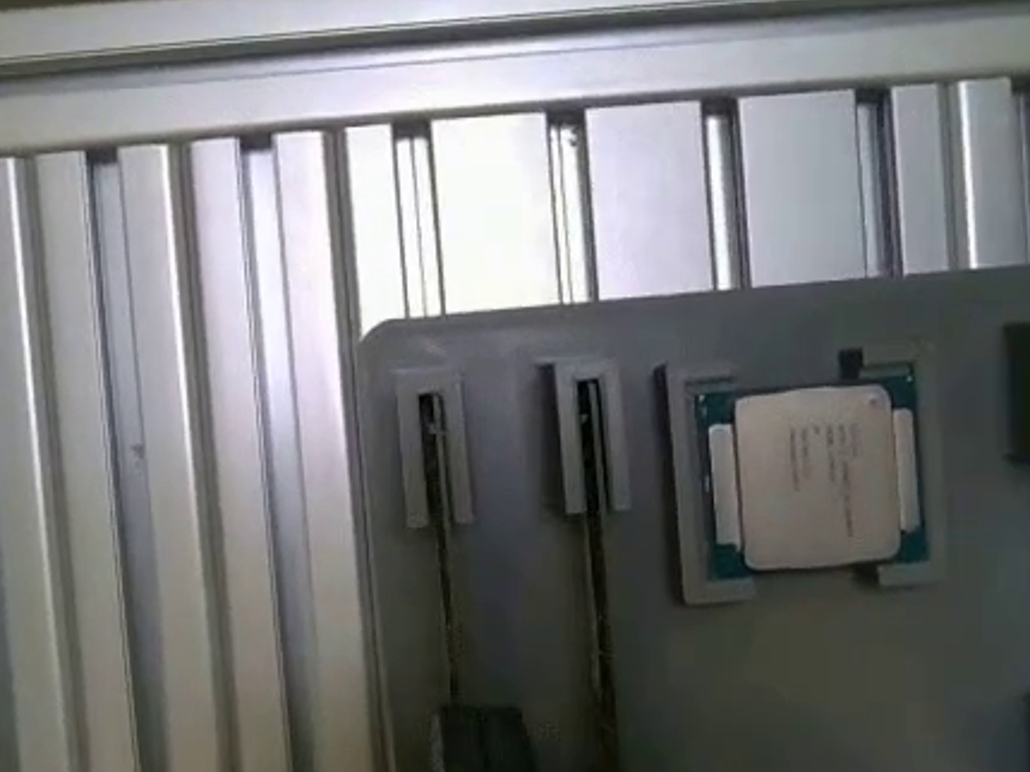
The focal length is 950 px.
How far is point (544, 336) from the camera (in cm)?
23.4
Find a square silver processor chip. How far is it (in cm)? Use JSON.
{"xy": [820, 487], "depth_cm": 22.1}
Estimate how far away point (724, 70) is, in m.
0.240
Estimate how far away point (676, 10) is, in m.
0.240
